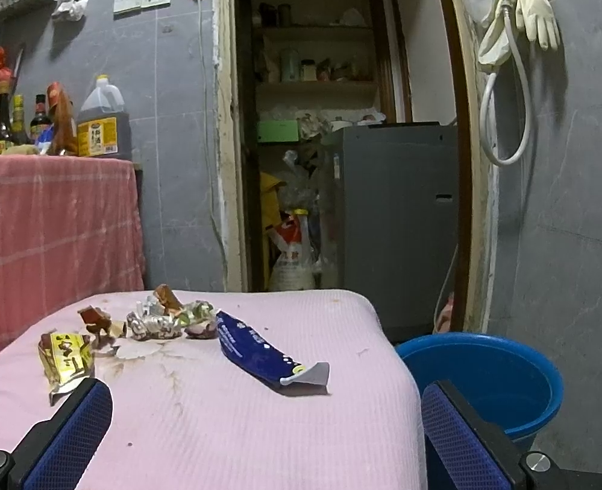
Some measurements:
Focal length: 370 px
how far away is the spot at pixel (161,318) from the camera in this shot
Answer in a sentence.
The photo places the spot at pixel (161,318) at a depth of 383 mm.

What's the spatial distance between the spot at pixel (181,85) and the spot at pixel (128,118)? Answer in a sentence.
The real-world distance between the spot at pixel (181,85) and the spot at pixel (128,118) is approximately 164 mm.

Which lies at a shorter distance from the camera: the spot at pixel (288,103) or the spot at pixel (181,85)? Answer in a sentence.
In the depth comparison of the spot at pixel (288,103) and the spot at pixel (181,85), the closer one is the spot at pixel (181,85).

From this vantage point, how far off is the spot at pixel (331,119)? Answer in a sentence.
The distance from the camera to the spot at pixel (331,119) is 2145 mm.

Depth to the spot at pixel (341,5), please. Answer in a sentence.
In camera coordinates, the spot at pixel (341,5) has a depth of 2022 mm.

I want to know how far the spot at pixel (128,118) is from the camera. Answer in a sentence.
The spot at pixel (128,118) appears at a camera distance of 861 mm.

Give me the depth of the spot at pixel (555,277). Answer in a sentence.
The spot at pixel (555,277) is at a depth of 796 mm.

